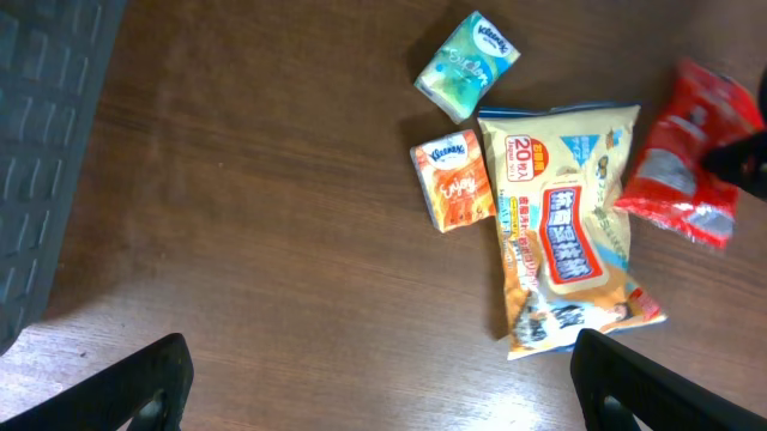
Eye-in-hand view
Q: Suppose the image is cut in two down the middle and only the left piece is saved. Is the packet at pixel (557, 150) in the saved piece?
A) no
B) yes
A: A
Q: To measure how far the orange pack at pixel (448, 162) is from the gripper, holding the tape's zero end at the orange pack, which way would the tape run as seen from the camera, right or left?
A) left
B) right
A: A
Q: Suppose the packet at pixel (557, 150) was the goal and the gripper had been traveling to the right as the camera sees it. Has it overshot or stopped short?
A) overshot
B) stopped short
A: B
